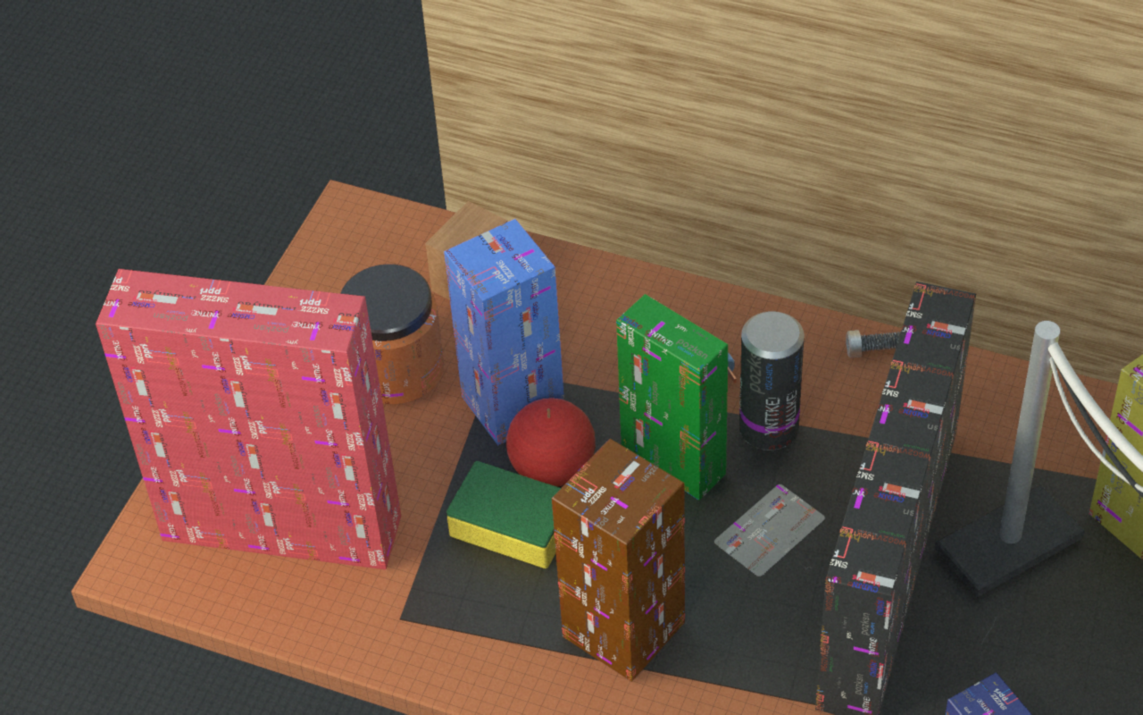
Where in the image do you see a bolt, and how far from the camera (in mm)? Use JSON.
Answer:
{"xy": [869, 342], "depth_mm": 2079}

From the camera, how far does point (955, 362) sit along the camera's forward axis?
1840mm

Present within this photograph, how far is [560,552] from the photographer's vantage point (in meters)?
1.807

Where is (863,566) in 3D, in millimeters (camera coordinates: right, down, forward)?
(220, 157, 1716)

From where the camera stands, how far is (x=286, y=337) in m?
1.749

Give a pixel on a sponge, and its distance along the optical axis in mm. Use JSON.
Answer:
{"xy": [504, 514], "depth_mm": 1944}

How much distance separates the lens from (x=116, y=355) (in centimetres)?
179.3

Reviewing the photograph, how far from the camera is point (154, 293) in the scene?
5.852 feet

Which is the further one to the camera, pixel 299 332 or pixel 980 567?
pixel 980 567

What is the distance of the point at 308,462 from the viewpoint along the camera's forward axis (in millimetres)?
1857

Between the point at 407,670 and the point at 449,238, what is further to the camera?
the point at 449,238

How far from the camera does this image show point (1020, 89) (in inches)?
86.02

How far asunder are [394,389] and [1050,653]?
0.620 meters

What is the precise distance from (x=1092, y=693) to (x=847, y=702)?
0.202m

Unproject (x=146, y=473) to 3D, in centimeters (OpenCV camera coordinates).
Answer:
(-35.6, 9.7, 191.2)

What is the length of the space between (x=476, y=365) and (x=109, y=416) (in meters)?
1.221

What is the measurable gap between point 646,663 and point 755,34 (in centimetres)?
69.7

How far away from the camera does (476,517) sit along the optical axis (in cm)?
194.3

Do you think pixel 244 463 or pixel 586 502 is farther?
pixel 244 463
